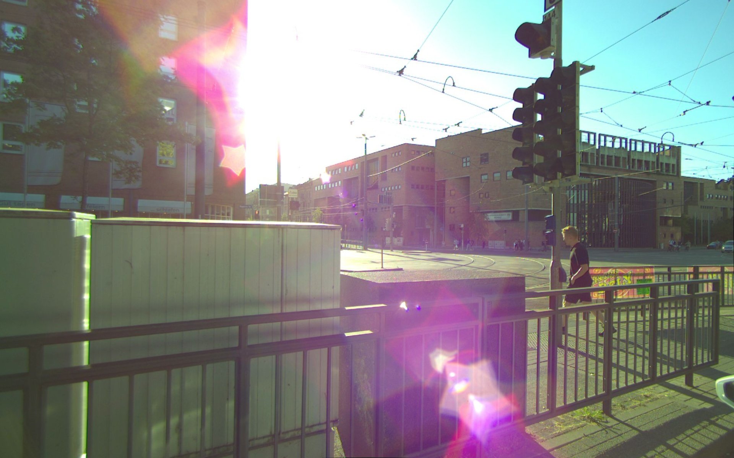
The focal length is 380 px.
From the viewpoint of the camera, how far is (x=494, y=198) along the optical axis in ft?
219

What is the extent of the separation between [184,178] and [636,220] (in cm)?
7479

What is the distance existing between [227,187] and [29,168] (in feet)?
35.6

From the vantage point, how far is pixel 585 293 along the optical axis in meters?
5.93

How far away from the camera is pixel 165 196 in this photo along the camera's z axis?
82.8 feet

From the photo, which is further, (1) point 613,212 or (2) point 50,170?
(1) point 613,212

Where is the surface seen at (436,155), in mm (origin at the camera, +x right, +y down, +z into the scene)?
(13600, -14955, 77148)

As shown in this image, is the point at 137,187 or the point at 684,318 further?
the point at 137,187

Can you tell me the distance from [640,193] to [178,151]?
7571 centimetres

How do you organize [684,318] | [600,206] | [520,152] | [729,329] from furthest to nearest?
[600,206] > [684,318] > [729,329] > [520,152]

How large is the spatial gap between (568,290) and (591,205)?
68920 millimetres

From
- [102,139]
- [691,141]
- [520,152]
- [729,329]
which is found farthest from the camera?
[691,141]

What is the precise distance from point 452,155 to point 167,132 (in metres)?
66.1

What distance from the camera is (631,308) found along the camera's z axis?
8073 millimetres

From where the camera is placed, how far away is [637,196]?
67823 mm

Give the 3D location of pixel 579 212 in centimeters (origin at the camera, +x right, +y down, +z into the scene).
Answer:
(3611, -323, 6491)

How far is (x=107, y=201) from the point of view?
76.2ft

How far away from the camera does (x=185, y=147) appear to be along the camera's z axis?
21.6 meters

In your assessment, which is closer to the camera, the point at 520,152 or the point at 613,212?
the point at 520,152

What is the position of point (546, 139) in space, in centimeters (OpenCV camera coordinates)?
(226, -114, 482)

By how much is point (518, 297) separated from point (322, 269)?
378 inches

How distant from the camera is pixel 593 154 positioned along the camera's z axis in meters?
73.6

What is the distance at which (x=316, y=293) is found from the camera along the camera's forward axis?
983cm
